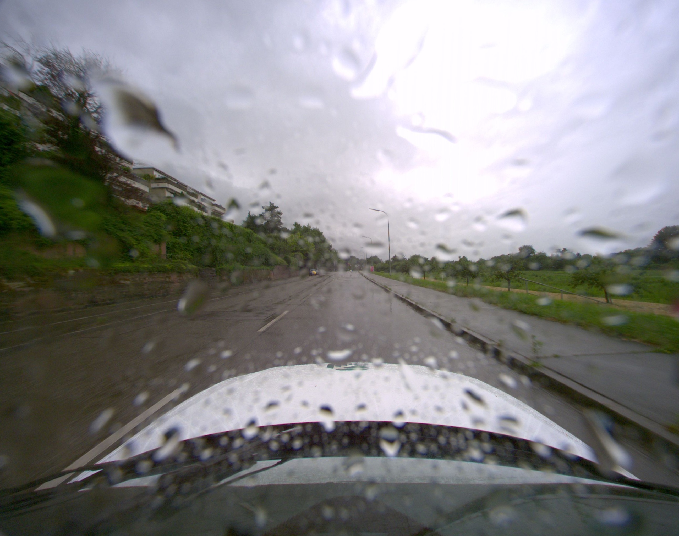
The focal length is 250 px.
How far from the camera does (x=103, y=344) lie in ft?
17.1

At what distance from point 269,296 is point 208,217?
35.0ft

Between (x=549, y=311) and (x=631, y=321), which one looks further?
(x=549, y=311)

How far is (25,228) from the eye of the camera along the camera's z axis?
322 inches

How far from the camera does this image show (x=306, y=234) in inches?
2935

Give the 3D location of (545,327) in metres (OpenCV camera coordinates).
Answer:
(4.29, 1.28, 5.42)

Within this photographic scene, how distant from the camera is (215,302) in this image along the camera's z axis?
11460 millimetres

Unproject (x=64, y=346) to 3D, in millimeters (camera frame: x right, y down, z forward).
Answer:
(-5711, 1619, 5177)

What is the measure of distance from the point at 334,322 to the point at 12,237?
10457 millimetres

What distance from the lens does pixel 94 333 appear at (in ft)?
20.6

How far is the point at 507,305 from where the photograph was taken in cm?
786

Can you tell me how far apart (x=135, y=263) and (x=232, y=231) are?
40.2ft

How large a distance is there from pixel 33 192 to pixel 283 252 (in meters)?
45.2

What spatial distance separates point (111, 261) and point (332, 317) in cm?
989

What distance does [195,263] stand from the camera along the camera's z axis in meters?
19.4

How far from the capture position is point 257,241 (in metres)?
30.3

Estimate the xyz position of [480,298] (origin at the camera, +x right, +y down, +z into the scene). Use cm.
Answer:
(533, 122, 993)

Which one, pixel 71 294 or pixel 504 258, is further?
pixel 504 258

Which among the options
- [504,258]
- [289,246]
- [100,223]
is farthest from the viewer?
[289,246]

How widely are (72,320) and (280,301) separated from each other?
661 cm

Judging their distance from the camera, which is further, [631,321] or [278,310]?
[278,310]

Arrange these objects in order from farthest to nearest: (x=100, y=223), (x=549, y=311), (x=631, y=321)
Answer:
1. (x=100, y=223)
2. (x=549, y=311)
3. (x=631, y=321)

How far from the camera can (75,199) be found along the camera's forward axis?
1081cm
